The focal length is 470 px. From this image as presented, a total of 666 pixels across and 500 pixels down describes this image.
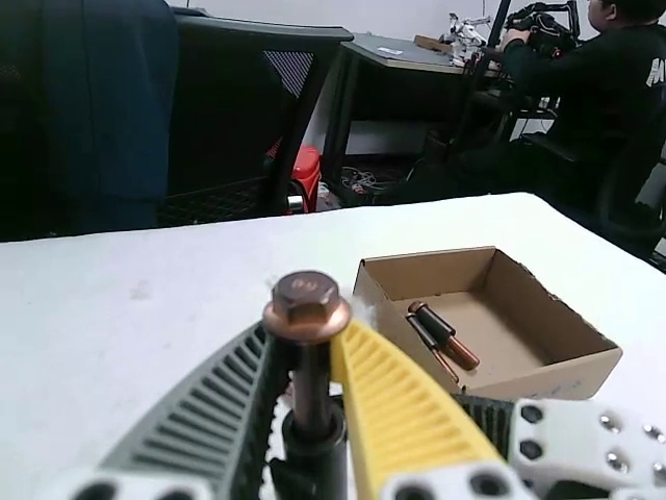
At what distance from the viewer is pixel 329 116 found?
2.078m

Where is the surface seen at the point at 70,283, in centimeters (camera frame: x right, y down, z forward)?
(-21.3, 2.7, 38.0)

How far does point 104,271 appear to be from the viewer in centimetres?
40.0

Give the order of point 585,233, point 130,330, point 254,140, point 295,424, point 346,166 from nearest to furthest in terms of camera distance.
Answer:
1. point 295,424
2. point 130,330
3. point 585,233
4. point 254,140
5. point 346,166

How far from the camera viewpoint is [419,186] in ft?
5.634

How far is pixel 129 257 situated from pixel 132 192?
102 mm

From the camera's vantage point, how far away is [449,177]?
1631 mm

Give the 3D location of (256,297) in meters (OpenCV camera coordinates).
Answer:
(-0.067, 0.040, 0.401)

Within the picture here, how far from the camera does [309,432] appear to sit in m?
0.129

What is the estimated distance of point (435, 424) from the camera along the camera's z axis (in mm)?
85

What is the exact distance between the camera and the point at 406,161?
2.348m

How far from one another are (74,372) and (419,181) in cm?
153.9

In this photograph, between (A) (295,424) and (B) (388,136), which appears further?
(B) (388,136)

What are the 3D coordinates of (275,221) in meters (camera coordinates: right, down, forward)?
(-0.066, -0.033, 0.520)

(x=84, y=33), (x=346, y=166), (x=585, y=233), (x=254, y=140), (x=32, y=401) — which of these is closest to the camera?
(x=32, y=401)

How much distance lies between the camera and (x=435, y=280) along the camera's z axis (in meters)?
0.435

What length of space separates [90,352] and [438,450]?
0.308 m

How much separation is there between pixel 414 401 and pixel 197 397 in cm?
4.2

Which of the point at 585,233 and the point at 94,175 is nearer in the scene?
the point at 94,175

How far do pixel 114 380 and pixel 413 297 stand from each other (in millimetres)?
254

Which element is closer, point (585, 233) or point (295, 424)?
point (295, 424)

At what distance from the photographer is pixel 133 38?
1.489ft

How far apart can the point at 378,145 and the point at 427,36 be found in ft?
1.868
